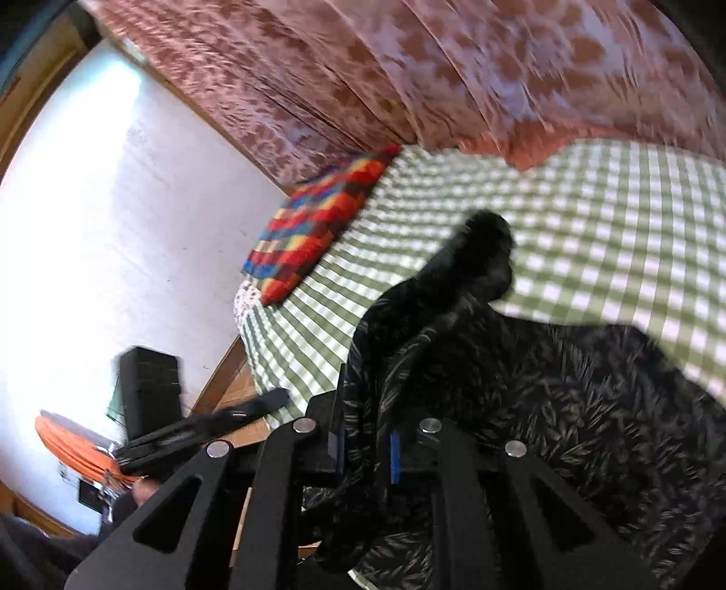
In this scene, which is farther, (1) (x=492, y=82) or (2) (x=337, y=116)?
(2) (x=337, y=116)

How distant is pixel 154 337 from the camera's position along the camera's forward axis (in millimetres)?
1343

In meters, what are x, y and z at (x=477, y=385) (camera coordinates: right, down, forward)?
(0.081, 0.057, 0.178)

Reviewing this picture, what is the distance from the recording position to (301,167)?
729 mm

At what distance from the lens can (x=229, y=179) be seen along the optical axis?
1.47 meters

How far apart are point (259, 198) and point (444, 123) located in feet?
4.98

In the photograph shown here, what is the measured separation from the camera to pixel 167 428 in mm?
130

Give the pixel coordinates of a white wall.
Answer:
(114, 227)

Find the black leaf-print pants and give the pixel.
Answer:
(567, 409)

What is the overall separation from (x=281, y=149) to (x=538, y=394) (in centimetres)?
81.9

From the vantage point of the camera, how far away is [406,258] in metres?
0.36

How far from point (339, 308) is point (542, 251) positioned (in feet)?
0.91

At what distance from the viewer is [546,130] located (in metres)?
0.28

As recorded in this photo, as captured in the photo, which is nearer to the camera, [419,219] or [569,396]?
[569,396]

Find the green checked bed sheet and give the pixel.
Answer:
[613,204]

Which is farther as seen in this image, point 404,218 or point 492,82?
point 404,218

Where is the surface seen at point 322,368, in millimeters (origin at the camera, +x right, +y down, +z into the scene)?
(-50, 80, 341)

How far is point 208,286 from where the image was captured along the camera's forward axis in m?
1.54

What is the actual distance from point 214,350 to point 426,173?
66.49 inches

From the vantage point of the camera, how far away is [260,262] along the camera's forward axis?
661 mm
